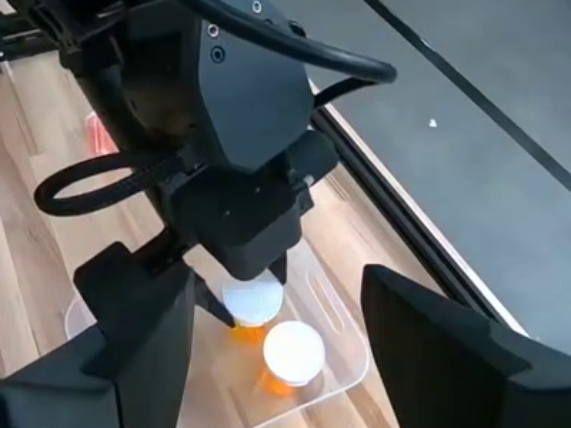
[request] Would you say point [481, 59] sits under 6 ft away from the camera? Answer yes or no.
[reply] no
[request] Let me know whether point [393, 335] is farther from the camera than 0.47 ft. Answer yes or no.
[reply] no
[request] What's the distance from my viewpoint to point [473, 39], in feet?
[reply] 7.6
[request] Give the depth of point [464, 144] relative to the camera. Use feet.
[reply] 6.2
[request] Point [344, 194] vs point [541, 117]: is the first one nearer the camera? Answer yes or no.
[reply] yes
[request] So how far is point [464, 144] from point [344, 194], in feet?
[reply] 5.0
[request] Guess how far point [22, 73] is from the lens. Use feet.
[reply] 1.8
